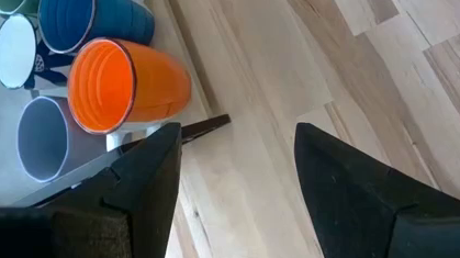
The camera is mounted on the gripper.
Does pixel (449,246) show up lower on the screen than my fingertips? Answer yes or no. Yes.
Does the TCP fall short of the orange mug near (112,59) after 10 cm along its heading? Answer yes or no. Yes.
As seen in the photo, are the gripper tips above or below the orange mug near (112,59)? Below.
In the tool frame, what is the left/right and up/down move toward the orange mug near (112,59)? Left: 0.104 m; down: 0.043 m.
